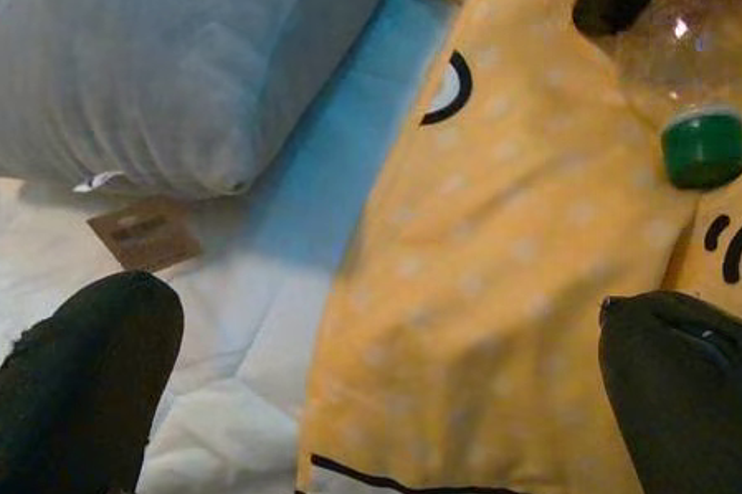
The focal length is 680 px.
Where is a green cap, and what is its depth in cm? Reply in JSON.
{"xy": [704, 142], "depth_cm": 24.9}
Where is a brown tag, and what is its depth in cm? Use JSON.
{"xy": [146, 233], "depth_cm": 35.0}
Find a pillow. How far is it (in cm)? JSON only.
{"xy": [179, 10], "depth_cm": 28.2}
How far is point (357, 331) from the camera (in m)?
0.31
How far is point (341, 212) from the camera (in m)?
0.34
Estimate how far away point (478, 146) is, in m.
0.30
